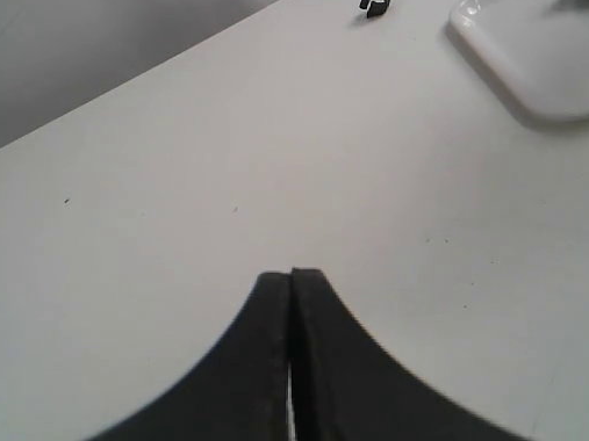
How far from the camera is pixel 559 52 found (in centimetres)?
38.1

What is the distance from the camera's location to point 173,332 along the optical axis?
14.17 inches

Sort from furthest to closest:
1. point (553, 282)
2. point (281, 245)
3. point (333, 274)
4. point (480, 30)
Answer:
point (480, 30)
point (281, 245)
point (333, 274)
point (553, 282)

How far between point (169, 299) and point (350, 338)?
0.307 meters

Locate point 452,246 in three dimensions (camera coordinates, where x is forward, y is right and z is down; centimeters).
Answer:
(31.2, 8.5, 1.4)

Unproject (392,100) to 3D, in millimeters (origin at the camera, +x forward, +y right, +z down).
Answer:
(422, 73, -89)

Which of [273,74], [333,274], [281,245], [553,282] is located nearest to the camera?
[553,282]

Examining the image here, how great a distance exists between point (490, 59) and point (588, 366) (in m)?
0.236

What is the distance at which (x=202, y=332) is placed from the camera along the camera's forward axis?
0.350 metres

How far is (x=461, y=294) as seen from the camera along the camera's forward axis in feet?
0.956

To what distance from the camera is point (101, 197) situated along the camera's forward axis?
49.2 cm

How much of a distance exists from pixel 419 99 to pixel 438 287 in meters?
0.165

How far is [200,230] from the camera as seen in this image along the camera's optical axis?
0.413 meters

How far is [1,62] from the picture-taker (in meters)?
0.620

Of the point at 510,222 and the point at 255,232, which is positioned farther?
the point at 255,232

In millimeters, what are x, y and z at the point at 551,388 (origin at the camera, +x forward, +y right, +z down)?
(245, 106, 69)

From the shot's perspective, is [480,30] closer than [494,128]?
No

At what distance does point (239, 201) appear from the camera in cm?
41.6

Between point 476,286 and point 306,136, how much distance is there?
192 millimetres

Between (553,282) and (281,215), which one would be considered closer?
(553,282)

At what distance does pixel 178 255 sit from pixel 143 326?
5.5 centimetres

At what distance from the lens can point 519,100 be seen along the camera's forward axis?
36.7cm

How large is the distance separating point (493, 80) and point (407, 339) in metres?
0.203
